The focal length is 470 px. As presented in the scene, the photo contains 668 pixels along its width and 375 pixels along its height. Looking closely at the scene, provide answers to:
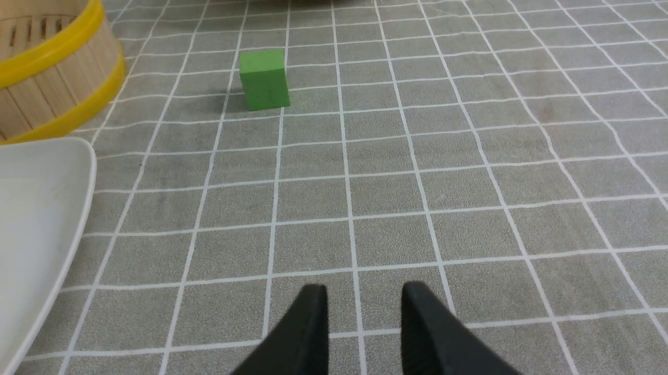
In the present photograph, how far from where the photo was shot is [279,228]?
28.5 cm

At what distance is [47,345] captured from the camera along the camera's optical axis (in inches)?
9.31

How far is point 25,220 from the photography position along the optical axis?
294 millimetres

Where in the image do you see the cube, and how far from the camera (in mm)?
(264,78), 352 mm

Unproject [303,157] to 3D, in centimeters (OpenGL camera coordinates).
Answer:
(-2.8, 2.7, -33.1)

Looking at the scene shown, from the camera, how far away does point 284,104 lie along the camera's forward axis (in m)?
0.373

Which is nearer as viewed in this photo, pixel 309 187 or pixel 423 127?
pixel 309 187

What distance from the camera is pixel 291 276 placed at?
25.9 cm

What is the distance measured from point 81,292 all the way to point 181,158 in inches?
4.56

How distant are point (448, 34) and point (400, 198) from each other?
22.1 cm

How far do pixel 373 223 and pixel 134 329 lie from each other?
0.461 ft

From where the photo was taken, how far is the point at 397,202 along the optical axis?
11.58 inches

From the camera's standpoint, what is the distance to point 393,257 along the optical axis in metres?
0.264

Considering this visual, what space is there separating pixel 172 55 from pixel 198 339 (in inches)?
12.04

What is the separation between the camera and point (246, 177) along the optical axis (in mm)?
318

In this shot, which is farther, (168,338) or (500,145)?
(500,145)

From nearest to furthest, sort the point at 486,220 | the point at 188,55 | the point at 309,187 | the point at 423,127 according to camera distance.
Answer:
the point at 486,220
the point at 309,187
the point at 423,127
the point at 188,55

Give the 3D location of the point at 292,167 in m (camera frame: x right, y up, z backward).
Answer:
(-0.035, 0.019, -0.324)
